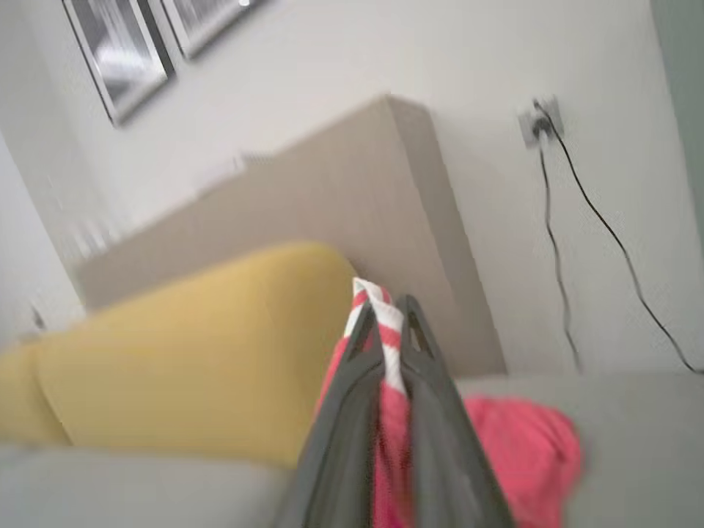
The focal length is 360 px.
range to the spot at (268, 32): 43.5 in.
the spot at (361, 33) depth value: 38.5 in.
farther from lens, the spot at (449, 320) or the spot at (479, 107): The spot at (479, 107).
